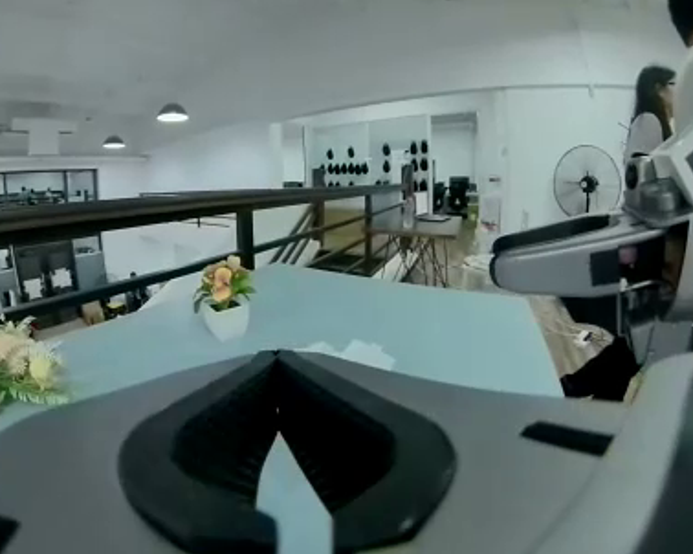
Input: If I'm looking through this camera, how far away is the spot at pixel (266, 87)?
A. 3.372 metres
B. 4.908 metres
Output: A. 3.372 metres
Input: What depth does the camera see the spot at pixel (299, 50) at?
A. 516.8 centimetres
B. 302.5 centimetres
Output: B. 302.5 centimetres
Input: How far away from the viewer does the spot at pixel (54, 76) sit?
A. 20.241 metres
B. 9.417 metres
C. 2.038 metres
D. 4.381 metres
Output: C. 2.038 metres
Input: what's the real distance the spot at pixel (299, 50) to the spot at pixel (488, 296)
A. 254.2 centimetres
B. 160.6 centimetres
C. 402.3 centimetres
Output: C. 402.3 centimetres
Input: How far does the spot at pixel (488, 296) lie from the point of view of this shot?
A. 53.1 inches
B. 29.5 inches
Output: B. 29.5 inches
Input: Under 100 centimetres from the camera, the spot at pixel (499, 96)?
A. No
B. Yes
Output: A. No
